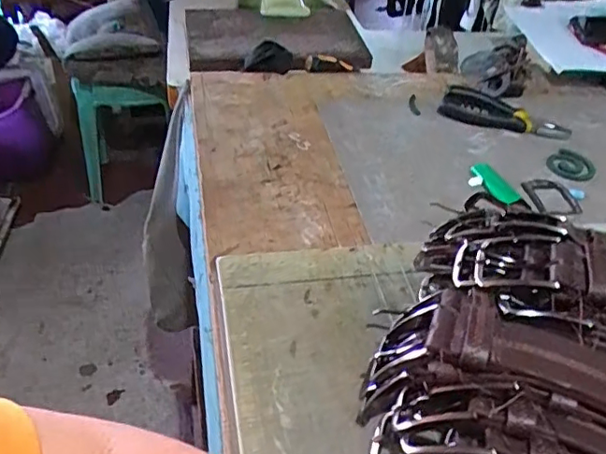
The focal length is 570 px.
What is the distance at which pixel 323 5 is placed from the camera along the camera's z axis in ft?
3.29

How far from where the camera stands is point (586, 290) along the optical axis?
35.6 centimetres

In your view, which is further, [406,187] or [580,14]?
[580,14]

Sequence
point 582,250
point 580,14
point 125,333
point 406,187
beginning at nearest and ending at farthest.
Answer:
1. point 582,250
2. point 406,187
3. point 580,14
4. point 125,333

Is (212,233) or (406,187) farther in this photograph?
(406,187)

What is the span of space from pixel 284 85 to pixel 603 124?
16.46 inches

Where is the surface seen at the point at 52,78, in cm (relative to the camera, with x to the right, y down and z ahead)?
(-85.0, -50.3, 192.4)

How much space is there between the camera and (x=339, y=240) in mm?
526

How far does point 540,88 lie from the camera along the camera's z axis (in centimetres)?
80.1

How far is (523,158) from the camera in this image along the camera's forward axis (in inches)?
25.68

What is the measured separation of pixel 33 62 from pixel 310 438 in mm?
2081

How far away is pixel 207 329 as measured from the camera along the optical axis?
18.11 inches

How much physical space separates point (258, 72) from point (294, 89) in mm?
68

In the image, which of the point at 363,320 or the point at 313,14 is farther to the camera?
the point at 313,14

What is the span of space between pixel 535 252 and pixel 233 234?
0.26 m

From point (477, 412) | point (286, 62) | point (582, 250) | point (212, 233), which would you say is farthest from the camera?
point (286, 62)

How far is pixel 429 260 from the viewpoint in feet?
1.54

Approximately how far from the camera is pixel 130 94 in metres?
1.62

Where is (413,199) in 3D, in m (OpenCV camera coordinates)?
(0.115, -0.029, 0.590)

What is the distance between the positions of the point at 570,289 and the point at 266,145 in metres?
0.37

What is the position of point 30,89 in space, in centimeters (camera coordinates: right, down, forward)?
(-99.1, -50.2, 206.0)

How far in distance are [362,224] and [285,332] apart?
0.567ft

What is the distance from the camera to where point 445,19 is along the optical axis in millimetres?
1172
